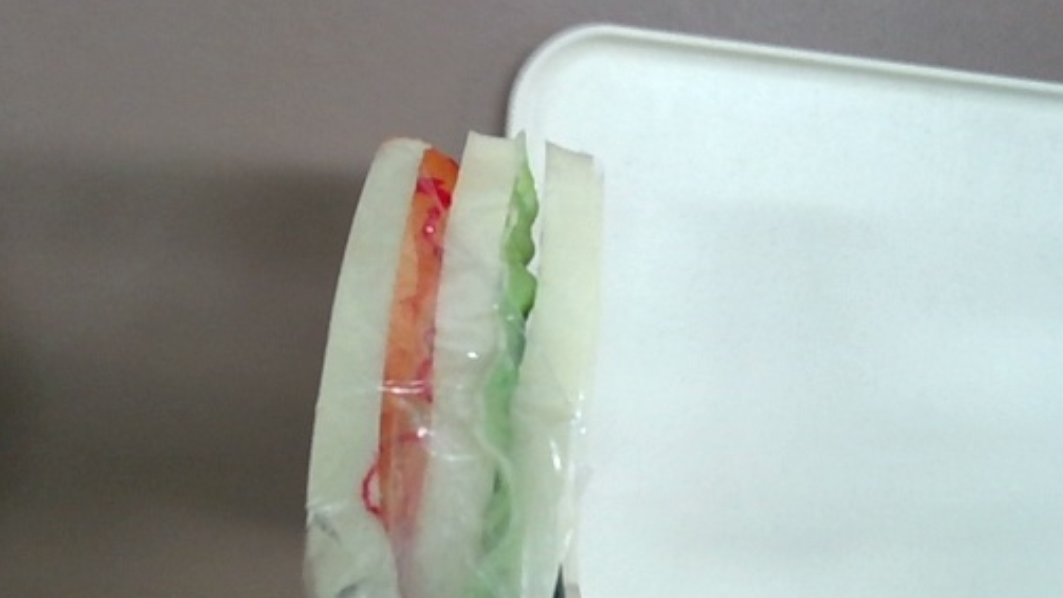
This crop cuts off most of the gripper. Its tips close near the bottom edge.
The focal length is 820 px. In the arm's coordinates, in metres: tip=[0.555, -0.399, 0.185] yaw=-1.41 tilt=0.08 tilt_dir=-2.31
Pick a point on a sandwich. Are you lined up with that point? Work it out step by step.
Sandwich: at (451, 470)
Where the gripper would land: (503, 355)
Gap right in the picture ≈ -0.005 m
Gap up in the picture ≈ 0.043 m (measured in the arm's xy plane; from this camera angle, the point appears below the landing spot)
Picture right, in the arm's axes = (cos(yaw), sin(yaw)) = (cos(-1.41), sin(-1.41)) = (0.160, -0.987)
Picture up, in the arm's axes = (-sin(yaw), cos(yaw)) = (0.987, 0.160)
Move = gap right × picture right + gap up × picture up = -0.005 × (0.160, -0.987) + 0.043 × (0.987, 0.160) = (0.042, 0.012) m
New position = tip + move = (0.555, -0.399) + (0.042, 0.012) = (0.597, -0.387) m
Length of the move = √(0.042² + 0.012²) = 0.044 m
Lined up (within 0.02 m)? 0.044 ≥ 0.02, so no
